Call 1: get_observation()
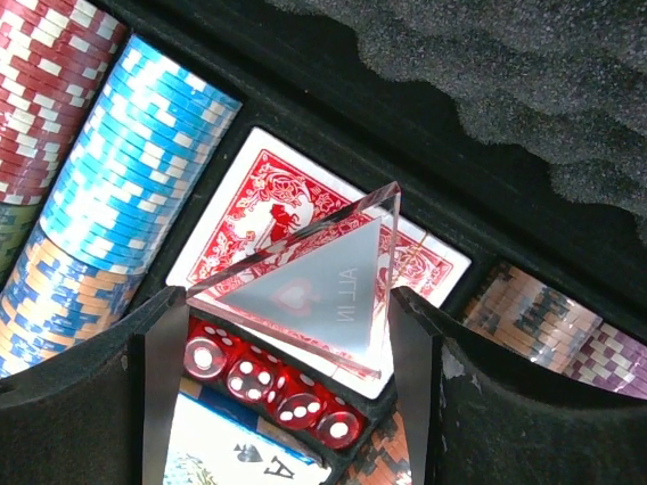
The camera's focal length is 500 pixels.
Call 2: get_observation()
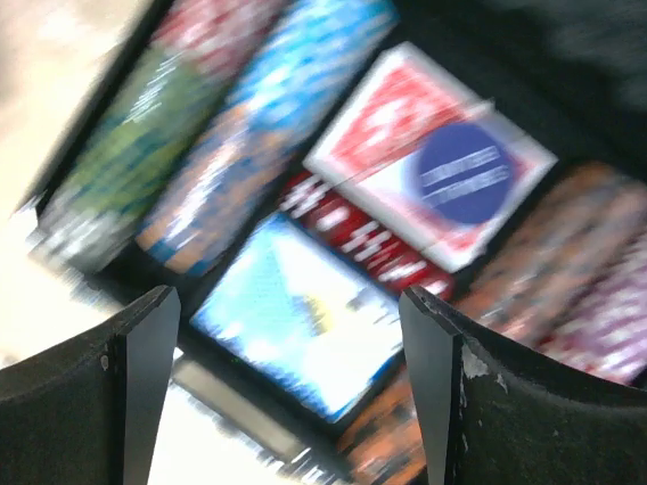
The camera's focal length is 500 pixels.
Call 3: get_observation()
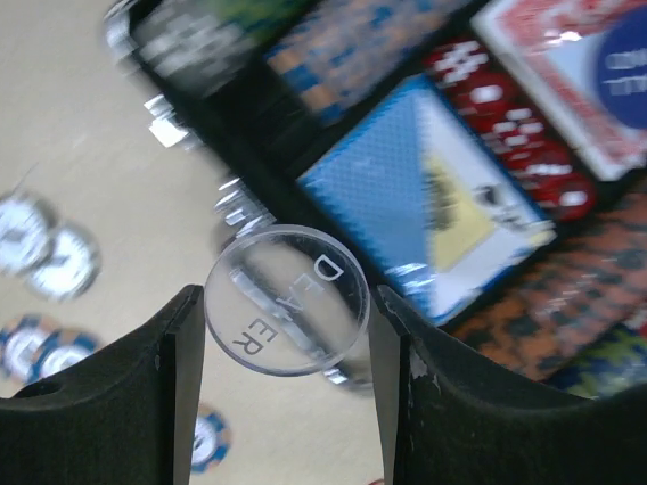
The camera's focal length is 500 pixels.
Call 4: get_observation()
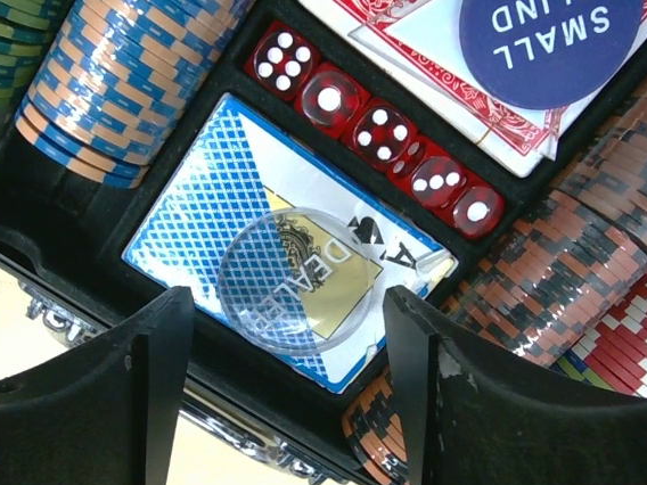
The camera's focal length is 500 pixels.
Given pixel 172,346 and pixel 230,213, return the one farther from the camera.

That would be pixel 230,213.

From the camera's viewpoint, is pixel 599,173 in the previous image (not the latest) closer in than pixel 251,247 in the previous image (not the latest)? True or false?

false

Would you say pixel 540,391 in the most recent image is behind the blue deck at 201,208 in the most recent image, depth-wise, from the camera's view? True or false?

false

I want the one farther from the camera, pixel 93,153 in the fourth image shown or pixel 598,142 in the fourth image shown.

Pixel 598,142 in the fourth image shown, by depth.

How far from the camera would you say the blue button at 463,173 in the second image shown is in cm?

I'd say 22.6cm.

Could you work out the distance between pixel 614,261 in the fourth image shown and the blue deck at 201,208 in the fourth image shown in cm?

It comes to 12.4cm.

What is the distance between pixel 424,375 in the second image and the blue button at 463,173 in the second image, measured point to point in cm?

That's roughly 12.6cm.

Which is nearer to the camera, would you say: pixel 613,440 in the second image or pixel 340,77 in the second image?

Going with pixel 613,440 in the second image.

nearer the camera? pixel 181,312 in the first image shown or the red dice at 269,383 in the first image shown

Closer: pixel 181,312 in the first image shown

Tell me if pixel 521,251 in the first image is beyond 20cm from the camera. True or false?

false

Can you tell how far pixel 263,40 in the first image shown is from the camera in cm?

Approximately 14.7cm.

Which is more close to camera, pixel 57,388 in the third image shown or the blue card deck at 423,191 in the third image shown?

Pixel 57,388 in the third image shown sits closer.

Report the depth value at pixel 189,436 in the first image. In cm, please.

18.5cm from the camera.

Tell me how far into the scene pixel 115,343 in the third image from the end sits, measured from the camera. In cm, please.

Roughly 9.6cm from the viewpoint.

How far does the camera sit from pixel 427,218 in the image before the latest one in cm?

About 21.6cm.

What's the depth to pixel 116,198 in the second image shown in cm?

Estimated at 22.6cm.

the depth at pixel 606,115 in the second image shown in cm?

Approximately 21.6cm.

